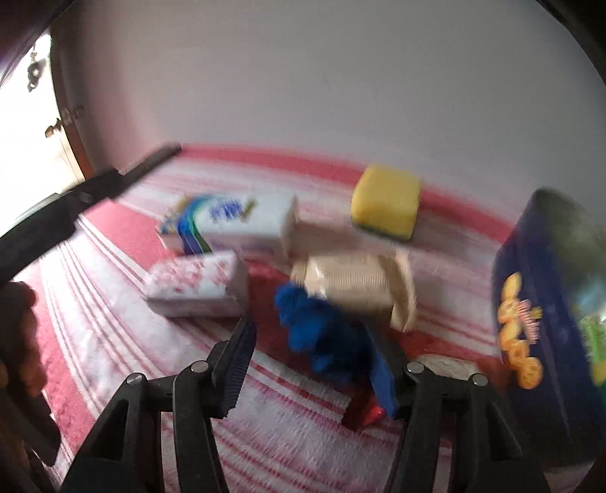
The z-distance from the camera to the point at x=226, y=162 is 306 mm.
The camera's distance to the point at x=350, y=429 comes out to 103 mm.
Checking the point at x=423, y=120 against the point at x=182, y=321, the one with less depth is the point at x=182, y=321.
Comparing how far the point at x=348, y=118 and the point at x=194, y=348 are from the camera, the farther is the point at x=348, y=118.
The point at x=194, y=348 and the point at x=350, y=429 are 111 mm apart.
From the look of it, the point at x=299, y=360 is 132 mm from the camera.
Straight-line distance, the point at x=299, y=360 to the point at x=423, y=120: 250 mm.
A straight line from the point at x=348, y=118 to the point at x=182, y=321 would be 260 mm long.
